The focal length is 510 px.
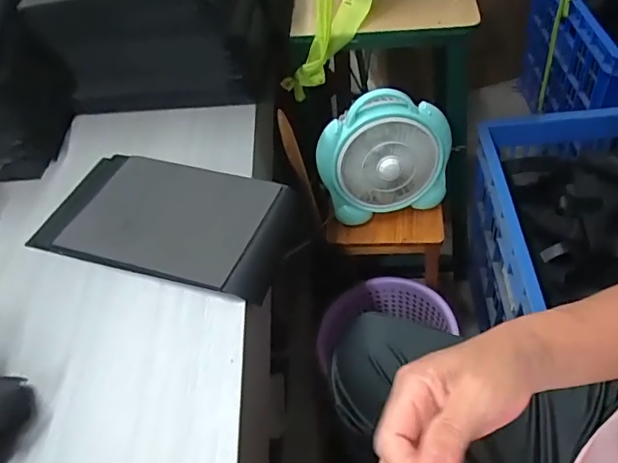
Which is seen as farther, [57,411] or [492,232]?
[492,232]

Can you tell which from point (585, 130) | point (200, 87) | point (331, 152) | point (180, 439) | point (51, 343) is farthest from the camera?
point (585, 130)

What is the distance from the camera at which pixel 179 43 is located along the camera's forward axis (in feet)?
2.203

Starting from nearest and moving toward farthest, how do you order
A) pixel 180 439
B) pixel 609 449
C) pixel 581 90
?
pixel 609 449 → pixel 180 439 → pixel 581 90

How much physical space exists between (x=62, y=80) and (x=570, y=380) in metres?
0.736

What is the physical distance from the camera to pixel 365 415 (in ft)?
1.948

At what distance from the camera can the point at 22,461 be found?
487 mm

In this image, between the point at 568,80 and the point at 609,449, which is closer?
the point at 609,449

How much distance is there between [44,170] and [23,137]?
0.163 feet

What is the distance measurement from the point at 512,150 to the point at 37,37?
0.854 meters

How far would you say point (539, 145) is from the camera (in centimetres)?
103.2

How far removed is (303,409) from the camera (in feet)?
3.345

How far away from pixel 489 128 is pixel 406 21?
0.969ft

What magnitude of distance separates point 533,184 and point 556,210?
7.5cm

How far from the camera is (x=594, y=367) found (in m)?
0.361

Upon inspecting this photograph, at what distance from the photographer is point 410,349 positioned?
55.4 centimetres

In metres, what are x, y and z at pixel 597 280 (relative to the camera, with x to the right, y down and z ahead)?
(0.468, 0.080, 0.781)

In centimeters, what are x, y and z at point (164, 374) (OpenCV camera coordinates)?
(-13.4, 13.6, 51.6)

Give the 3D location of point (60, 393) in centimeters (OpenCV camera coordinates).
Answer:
(-22.9, 15.1, 52.1)

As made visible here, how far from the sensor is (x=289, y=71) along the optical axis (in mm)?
918

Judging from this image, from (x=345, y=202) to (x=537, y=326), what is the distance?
61.1 cm

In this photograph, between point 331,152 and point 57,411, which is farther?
point 331,152

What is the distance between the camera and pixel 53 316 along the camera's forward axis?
0.581 metres
